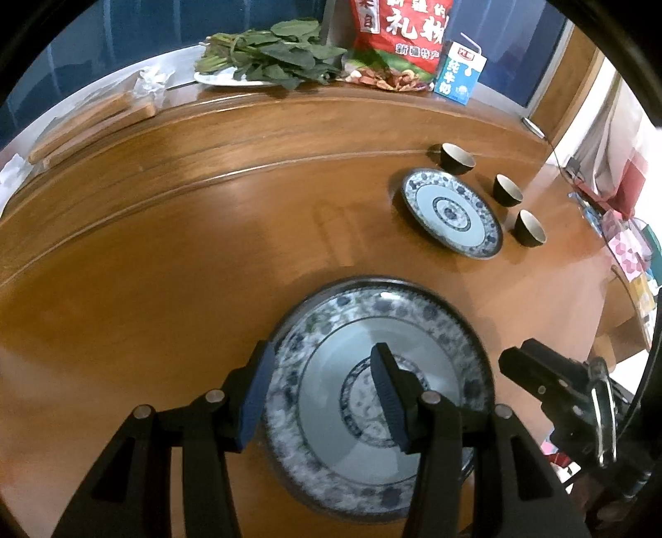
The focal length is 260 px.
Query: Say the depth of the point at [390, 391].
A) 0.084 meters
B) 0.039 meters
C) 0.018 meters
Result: A
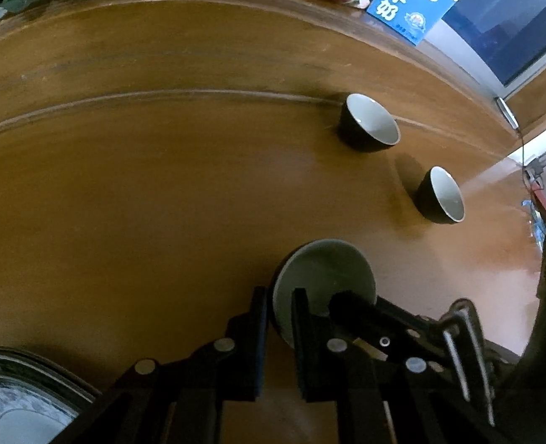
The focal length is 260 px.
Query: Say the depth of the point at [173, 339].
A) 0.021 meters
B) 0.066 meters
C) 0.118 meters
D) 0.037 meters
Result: C
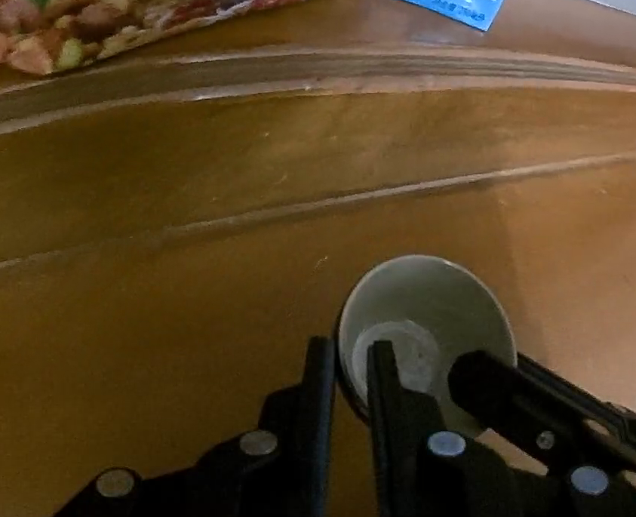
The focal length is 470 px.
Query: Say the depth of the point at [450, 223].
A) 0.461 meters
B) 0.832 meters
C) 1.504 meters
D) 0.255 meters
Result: D
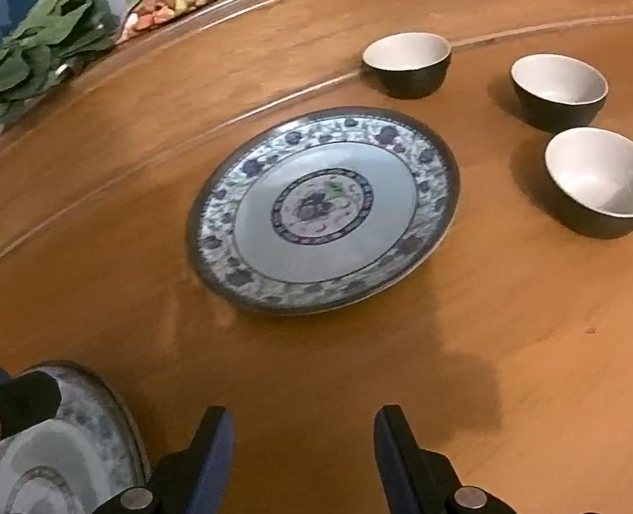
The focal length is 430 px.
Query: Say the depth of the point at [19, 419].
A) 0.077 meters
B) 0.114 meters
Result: B
